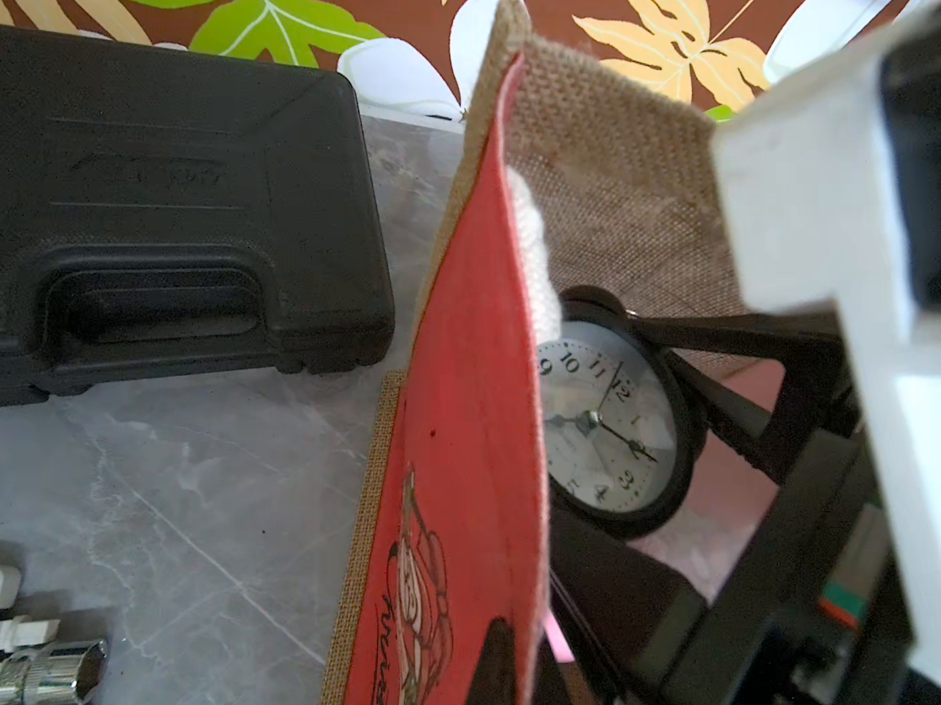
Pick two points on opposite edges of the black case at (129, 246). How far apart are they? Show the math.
Real span ≈ 18.4 cm
Opposite edges: (129, 45), (129, 378)
Span in pixels = 378 − 45 = 333 px
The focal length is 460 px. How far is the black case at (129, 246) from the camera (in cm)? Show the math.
Depth = focal length × real span / span in pixels = 460 × 18.4 / 333 = 25.4 cm
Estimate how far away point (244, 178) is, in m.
0.261
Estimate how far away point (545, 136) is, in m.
0.121
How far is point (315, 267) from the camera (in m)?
0.259
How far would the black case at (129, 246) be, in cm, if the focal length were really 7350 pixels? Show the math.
Depth = focal length × real span / span in pixels = 7350 × 18.4 / 333 = 406.1 cm
